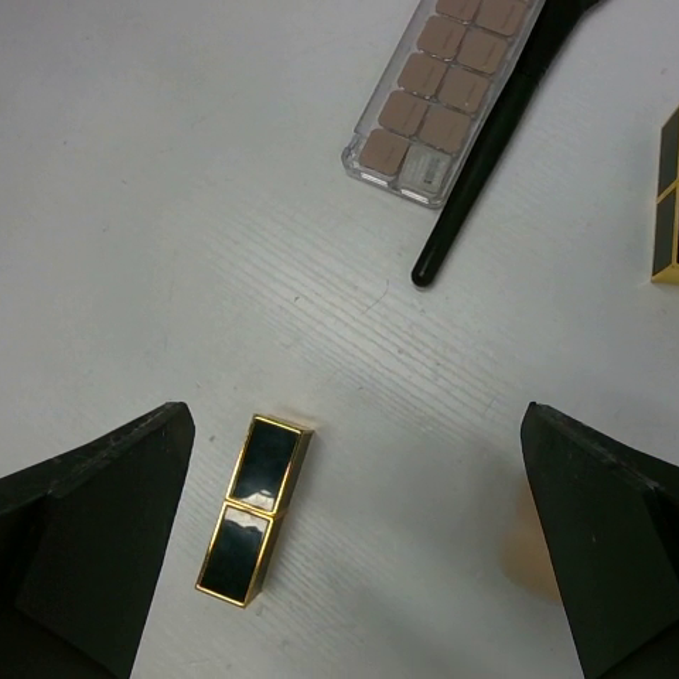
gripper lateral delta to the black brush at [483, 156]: right by 5.7cm
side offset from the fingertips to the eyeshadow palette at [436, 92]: right by 3.7cm
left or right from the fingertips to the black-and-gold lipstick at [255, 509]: left
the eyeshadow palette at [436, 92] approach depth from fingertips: 17.0cm
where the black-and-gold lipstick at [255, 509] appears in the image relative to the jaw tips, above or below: below
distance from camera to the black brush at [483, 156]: 24.8cm
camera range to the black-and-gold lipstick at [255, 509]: 22.3cm
